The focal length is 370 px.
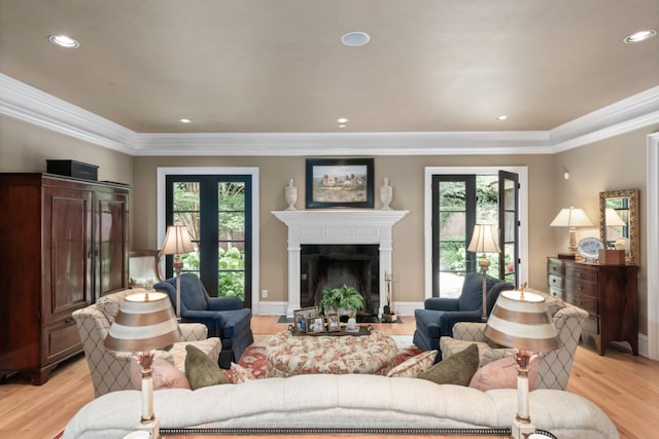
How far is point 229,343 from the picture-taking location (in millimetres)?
3531

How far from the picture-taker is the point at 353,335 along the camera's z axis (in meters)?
3.54

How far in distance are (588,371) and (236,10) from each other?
4.26 metres

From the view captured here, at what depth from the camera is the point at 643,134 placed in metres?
3.99

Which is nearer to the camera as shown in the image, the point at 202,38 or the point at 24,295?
the point at 202,38

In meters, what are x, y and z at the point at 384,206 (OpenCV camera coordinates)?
(0.81, -0.20, 5.50)

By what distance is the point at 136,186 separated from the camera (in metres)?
5.69

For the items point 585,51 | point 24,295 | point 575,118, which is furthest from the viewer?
point 575,118

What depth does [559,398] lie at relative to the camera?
1439 mm

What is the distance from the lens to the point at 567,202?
520cm

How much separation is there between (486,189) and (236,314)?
158 inches

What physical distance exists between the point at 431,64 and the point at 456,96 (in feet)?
2.92

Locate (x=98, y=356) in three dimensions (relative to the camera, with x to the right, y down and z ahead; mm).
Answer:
(-1609, 953, 2602)

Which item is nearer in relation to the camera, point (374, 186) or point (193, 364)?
point (193, 364)

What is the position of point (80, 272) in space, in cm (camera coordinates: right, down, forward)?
(-252, 54, 378)

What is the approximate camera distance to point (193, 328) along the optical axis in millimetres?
3264

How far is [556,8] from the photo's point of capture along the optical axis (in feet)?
7.11

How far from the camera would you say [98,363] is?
2.61 metres

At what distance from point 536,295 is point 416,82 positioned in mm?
2420

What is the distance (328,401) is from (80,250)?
3.50 m

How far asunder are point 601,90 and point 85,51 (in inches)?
178

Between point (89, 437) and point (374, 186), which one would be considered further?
point (374, 186)

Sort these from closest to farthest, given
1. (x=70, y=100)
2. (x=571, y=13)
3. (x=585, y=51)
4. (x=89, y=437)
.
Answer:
(x=89, y=437)
(x=571, y=13)
(x=585, y=51)
(x=70, y=100)
